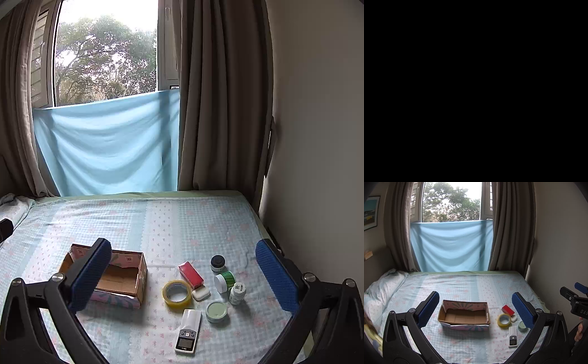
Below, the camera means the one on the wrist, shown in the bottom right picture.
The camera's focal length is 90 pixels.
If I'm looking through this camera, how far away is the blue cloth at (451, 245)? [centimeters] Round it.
Roughly 118 cm from the viewpoint.
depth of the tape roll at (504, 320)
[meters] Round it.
About 0.56 m from the camera.
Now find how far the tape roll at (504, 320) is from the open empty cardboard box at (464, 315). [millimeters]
Best guess: 309 mm.
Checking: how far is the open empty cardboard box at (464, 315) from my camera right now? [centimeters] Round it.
It's roughly 60 cm from the lens.
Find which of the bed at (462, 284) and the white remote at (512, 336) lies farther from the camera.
The more distant is the bed.
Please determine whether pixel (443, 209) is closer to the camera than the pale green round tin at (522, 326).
No.
